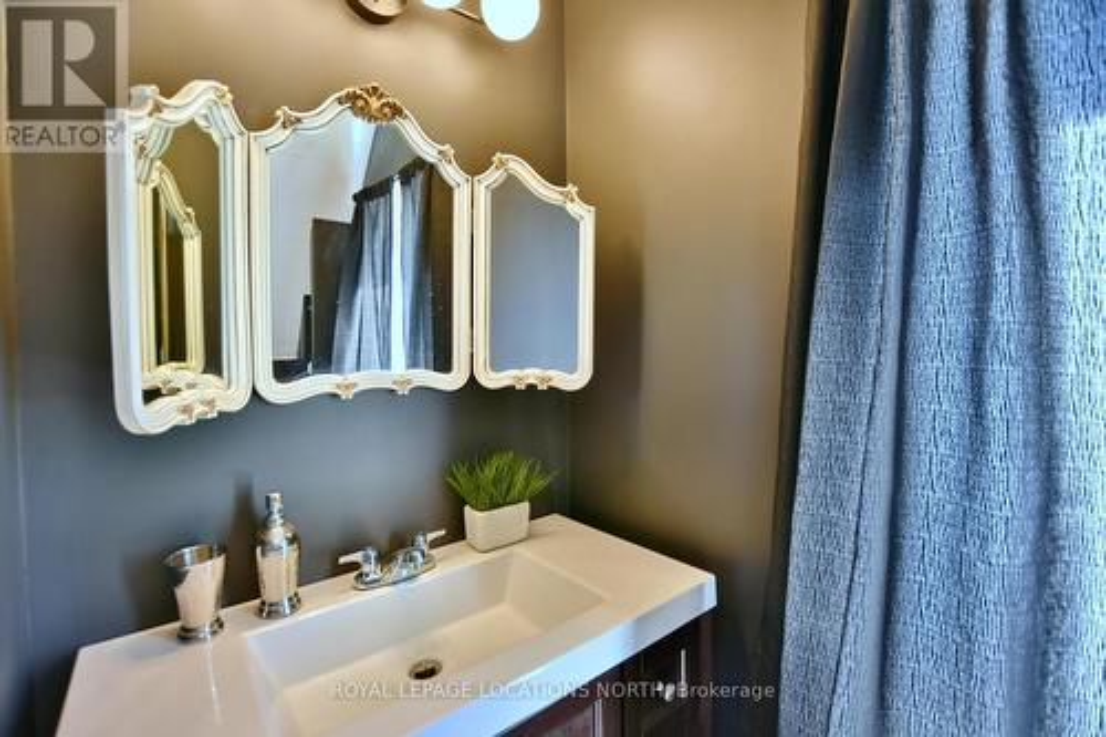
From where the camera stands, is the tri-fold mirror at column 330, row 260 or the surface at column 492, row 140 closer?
tri-fold mirror at column 330, row 260

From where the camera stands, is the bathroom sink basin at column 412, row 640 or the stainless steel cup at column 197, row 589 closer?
stainless steel cup

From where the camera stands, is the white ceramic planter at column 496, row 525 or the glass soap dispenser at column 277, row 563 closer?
glass soap dispenser

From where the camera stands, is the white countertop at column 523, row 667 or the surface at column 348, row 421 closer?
white countertop at column 523, row 667

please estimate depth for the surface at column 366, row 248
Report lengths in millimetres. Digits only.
980

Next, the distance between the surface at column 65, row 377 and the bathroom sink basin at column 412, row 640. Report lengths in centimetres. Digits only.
58.7

